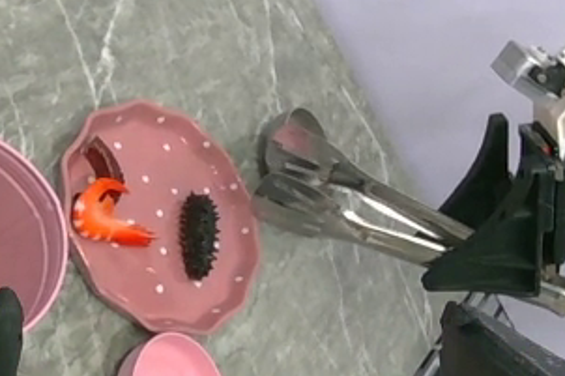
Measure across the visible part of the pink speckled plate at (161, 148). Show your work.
Real size ≈ 19.1 cm
Edge pixels: (139, 102), (180, 332)
Size in the image = √((180 - 139)² + (332 - 102)²) = 234 px
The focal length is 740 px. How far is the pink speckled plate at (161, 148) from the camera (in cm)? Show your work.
Depth = focal length × real size / size in the image = 740 × 19.1 / 234 = 60.4 cm
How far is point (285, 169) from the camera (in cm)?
67.6
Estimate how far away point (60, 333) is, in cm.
50.8
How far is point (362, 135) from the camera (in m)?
0.885
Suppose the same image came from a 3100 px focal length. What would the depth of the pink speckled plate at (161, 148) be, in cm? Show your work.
Depth = focal length × real size / size in the image = 3100 × 19.1 / 234 = 253.0 cm
